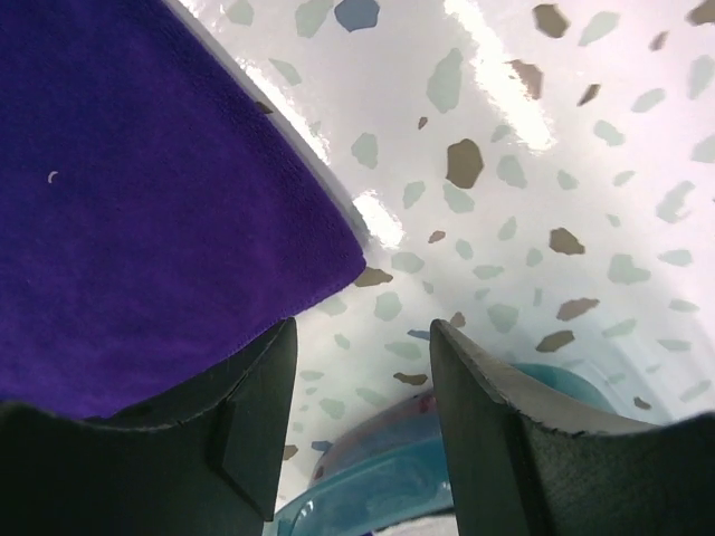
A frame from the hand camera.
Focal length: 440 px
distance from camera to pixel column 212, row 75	167 millimetres
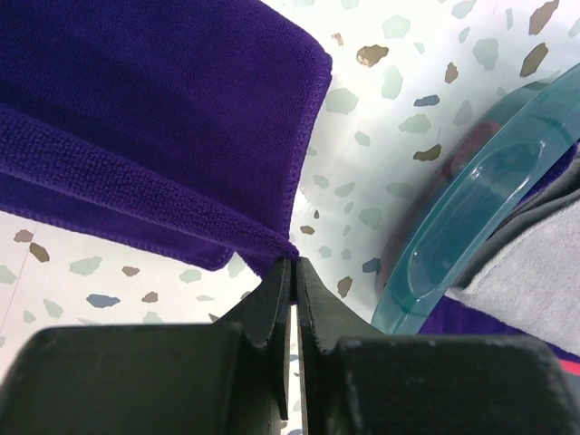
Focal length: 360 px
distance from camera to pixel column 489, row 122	214 millimetres
